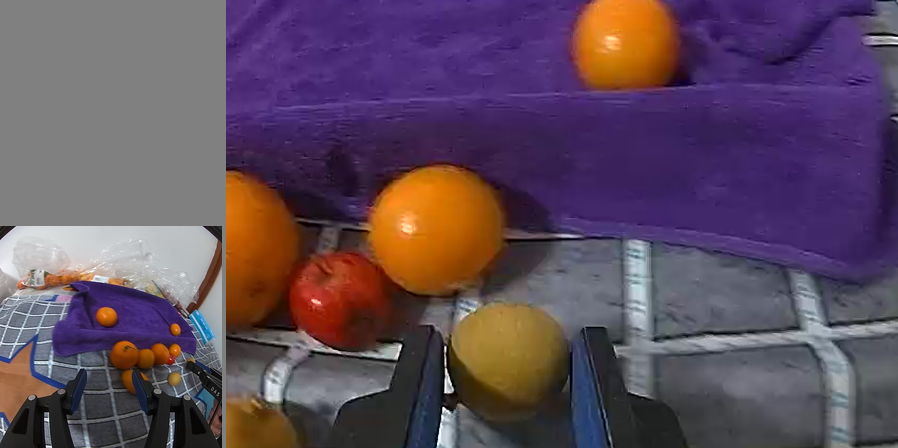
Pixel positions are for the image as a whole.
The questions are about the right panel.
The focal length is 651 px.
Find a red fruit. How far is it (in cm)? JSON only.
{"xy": [342, 298], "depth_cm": 14.9}
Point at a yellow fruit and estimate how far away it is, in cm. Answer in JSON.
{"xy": [508, 362], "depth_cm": 11.4}
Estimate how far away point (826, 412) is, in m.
0.118
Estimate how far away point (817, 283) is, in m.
0.149
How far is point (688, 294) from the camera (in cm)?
15.5
